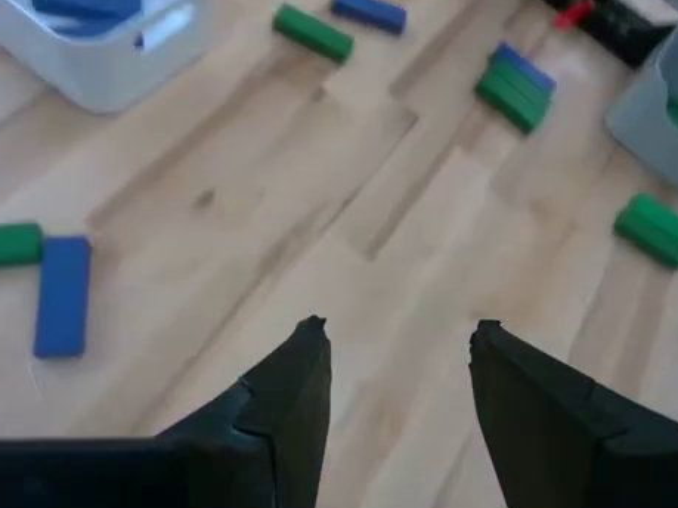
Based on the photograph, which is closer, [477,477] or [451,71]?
[477,477]

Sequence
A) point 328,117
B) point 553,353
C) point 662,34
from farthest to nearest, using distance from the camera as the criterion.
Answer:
point 662,34 > point 328,117 > point 553,353

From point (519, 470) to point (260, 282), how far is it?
0.928 feet

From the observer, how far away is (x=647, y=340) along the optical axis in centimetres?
41.6

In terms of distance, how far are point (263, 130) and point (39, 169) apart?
0.163m

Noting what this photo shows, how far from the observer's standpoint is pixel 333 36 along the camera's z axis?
438mm

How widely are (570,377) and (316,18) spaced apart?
46.4cm

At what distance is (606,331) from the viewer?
0.408 meters

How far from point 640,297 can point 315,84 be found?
1.176ft

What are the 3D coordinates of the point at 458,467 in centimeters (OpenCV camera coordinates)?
(8.4, 15.0, 33.1)

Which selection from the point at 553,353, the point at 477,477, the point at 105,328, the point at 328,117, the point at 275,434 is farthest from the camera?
the point at 328,117

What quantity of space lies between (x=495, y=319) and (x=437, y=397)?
0.084m

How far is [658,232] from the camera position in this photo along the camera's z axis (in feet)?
1.478

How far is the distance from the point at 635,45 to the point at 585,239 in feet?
0.930

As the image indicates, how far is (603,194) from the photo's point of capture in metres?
0.471

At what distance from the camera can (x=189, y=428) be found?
6.1 centimetres

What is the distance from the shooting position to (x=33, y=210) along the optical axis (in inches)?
12.86

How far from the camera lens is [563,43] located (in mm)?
550

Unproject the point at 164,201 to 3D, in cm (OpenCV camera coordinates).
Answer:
(-12.6, -3.8, 35.3)

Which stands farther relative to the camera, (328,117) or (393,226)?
(328,117)

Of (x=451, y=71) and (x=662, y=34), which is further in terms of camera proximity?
(x=662, y=34)

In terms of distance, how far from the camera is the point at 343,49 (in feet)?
1.432

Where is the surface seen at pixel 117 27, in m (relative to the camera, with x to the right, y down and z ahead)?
(-0.174, -0.178, 0.382)
